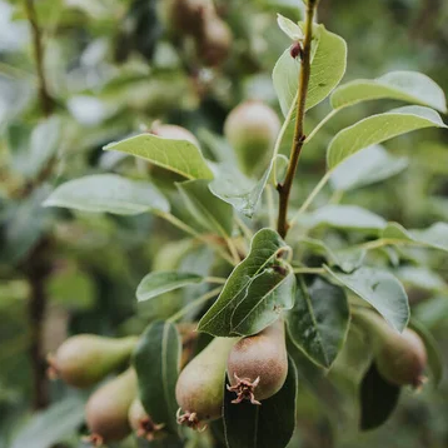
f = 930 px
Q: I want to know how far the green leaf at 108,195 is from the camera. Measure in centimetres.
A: Around 48.9 centimetres.
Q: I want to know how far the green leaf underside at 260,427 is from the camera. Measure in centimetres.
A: Around 40.3 centimetres.
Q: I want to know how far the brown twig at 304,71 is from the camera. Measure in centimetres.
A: Around 38.1 centimetres.
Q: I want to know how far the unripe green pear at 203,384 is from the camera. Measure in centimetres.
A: Around 39.9 centimetres.
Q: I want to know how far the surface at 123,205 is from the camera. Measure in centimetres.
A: Around 48.4 centimetres.
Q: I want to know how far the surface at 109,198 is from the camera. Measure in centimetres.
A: Around 48.8 centimetres.
